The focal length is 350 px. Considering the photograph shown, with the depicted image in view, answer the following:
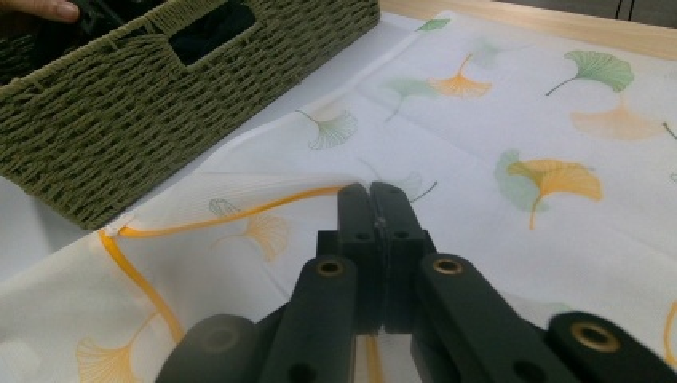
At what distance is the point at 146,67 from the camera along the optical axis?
0.272m

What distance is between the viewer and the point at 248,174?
0.297m

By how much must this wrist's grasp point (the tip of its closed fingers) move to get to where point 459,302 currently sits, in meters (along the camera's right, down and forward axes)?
(0.012, 0.013, -0.052)

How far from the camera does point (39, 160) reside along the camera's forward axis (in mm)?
254

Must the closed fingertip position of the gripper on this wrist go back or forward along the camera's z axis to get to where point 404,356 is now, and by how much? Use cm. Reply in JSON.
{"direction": "forward", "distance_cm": 7.1}

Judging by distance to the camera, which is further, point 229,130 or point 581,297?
point 229,130

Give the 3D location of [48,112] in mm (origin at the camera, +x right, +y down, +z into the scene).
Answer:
(-206, -56, 244)

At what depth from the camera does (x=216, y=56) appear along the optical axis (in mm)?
304

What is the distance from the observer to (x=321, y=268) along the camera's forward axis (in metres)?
0.074

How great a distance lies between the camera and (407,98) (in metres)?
0.312

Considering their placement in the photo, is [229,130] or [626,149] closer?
[626,149]

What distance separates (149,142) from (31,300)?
0.151 metres

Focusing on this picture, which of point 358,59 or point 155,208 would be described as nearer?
point 155,208

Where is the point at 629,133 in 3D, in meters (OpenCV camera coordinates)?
(0.201, -0.040, 0.236)

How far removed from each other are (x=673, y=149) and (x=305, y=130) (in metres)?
0.264

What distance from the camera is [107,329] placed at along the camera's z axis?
236 mm

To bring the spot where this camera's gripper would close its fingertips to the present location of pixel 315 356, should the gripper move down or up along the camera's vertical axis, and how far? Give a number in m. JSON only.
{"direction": "down", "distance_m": 0.018}

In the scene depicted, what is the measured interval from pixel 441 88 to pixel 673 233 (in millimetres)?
189

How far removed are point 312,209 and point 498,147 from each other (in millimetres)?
146

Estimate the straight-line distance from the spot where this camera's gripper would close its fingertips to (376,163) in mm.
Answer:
165

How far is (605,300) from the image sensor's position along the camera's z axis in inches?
7.01

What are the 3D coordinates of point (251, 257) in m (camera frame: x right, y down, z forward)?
(-0.061, 0.047, 0.245)

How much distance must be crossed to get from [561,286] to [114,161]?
0.331 m

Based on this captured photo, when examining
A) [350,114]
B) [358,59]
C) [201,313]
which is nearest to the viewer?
[201,313]

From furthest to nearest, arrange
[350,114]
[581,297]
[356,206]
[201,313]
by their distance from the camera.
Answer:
[350,114] → [201,313] → [581,297] → [356,206]

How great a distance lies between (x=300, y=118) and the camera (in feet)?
1.076
